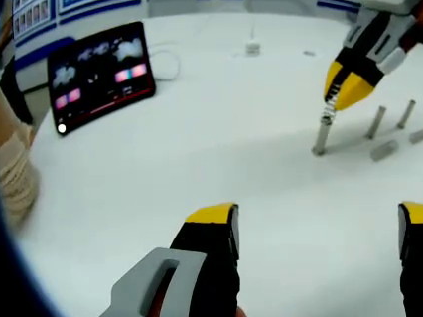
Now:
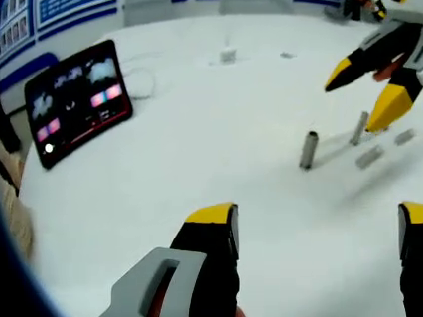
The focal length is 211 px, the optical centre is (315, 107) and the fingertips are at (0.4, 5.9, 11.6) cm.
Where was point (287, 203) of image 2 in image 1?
[297, 187]
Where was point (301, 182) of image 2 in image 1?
[312, 169]
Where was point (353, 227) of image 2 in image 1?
[362, 220]
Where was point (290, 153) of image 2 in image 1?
[303, 140]
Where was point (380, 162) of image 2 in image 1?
[393, 157]
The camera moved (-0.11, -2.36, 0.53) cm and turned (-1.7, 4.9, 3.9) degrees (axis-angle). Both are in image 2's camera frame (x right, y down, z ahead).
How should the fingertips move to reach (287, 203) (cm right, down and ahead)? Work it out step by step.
In image 1: (297, 187)
Lens distortion: too large to triangulate
Estimated depth: about 21.8 cm
Right of the camera: about -3.1 cm
Down from the camera: about 10.7 cm
From the fingertips = (right, down, depth) - fingertips = (-3.1, 10.7, 21.8) - (0.4, 5.9, 11.6) = (-3.5, 4.8, 10.2) cm
Would closing now pinch that exact spot? no
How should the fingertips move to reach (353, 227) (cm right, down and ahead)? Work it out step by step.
In image 1: (362, 220)
Lens distortion: too large to triangulate
Estimated depth: about 20.6 cm
Right of the camera: about 4.3 cm
Down from the camera: about 13.3 cm
From the fingertips = (right, down, depth) - fingertips = (4.3, 13.3, 20.6) - (0.4, 5.9, 11.6) = (3.9, 7.4, 9.0) cm
Would closing now pinch that exact spot? no
